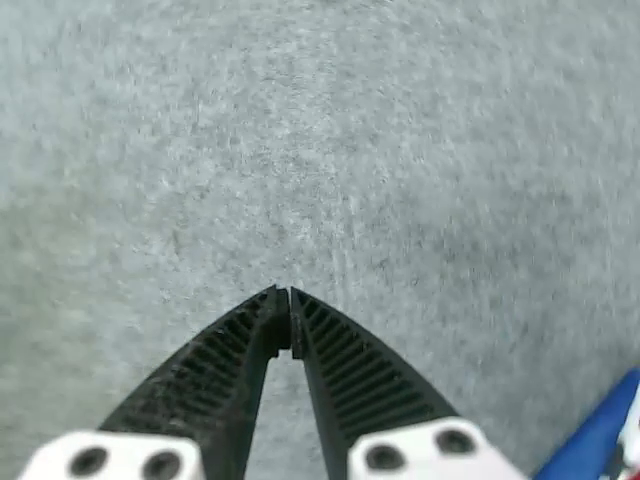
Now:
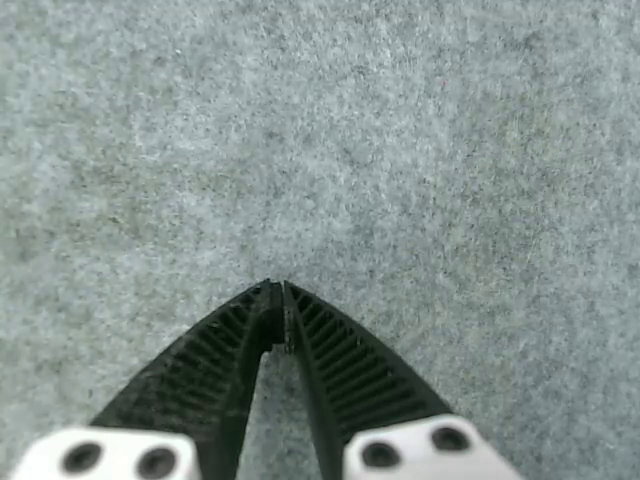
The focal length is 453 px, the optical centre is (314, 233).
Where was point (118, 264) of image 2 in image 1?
hidden
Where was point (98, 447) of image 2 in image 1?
on the gripper
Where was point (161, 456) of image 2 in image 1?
on the gripper
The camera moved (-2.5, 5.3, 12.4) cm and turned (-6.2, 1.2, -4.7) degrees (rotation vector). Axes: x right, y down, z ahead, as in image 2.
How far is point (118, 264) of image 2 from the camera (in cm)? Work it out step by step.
Match in image 1: hidden, so can't triangulate
Estimated depth ≈ 13.2 cm
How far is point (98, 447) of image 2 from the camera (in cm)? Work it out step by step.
Match in image 1: it moves with the camera, so can't triangulate
Estimated depth ≈ 7.6 cm
